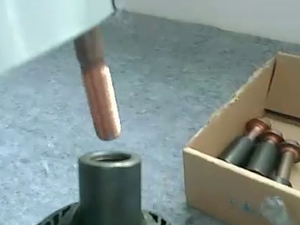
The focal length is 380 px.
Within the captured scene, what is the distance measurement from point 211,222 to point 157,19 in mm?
386

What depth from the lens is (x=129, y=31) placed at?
0.553m

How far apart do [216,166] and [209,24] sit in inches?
13.71

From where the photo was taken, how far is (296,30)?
469 mm

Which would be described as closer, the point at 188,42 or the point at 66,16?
the point at 66,16

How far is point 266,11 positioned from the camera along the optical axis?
0.482 metres

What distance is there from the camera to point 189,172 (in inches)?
9.94

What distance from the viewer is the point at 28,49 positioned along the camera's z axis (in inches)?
3.28

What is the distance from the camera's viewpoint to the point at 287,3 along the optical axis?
0.462 m

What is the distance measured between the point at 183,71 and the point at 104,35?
0.525ft

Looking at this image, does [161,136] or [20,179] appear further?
[161,136]

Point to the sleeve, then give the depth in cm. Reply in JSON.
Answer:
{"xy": [110, 212], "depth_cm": 10.5}

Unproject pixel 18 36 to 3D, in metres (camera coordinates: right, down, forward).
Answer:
(-0.027, -0.016, 0.080)

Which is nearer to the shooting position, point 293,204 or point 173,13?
point 293,204

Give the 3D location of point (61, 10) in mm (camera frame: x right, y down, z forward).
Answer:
(-21, -25, 94)

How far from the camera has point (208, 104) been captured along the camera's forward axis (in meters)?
0.381

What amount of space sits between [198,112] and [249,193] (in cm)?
15.3

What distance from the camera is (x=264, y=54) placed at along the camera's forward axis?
1.499 ft
